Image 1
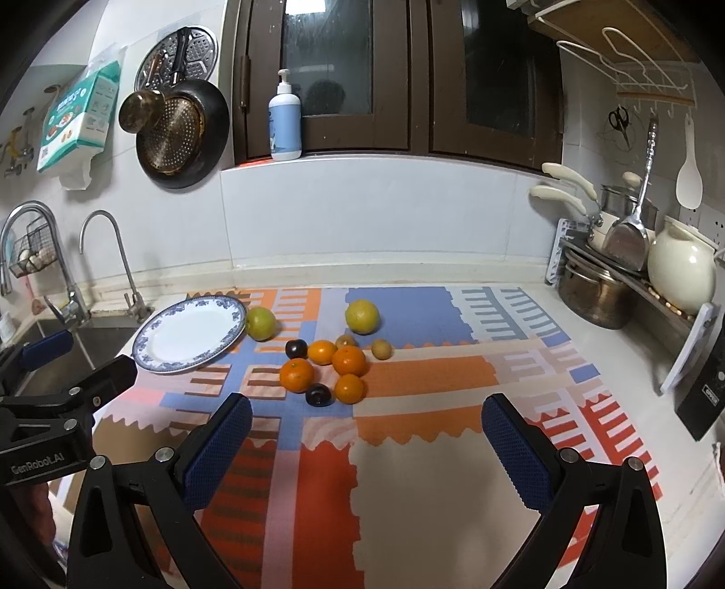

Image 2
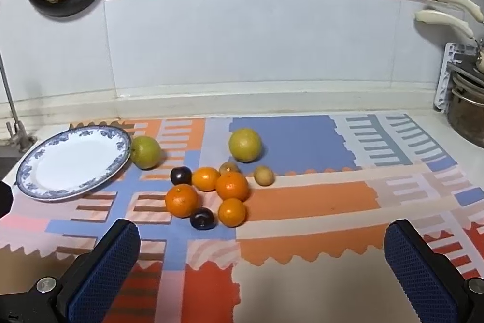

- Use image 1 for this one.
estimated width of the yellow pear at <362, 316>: 5 cm
